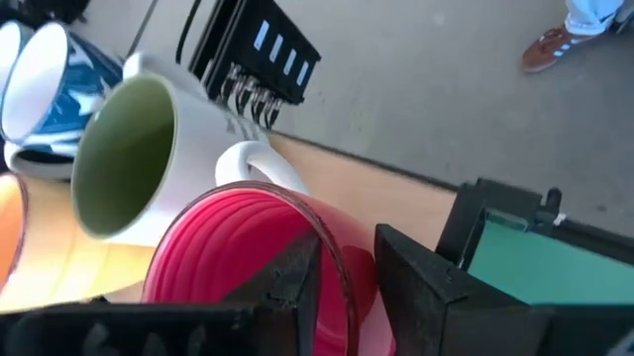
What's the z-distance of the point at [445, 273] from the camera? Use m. 0.070 m.
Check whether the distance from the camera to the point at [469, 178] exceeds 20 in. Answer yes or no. Yes.
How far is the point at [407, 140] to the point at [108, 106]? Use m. 1.159 m.
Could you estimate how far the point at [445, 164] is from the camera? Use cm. 116.0 cm.
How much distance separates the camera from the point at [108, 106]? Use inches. 7.4 in.
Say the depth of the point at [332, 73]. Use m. 1.486 m.
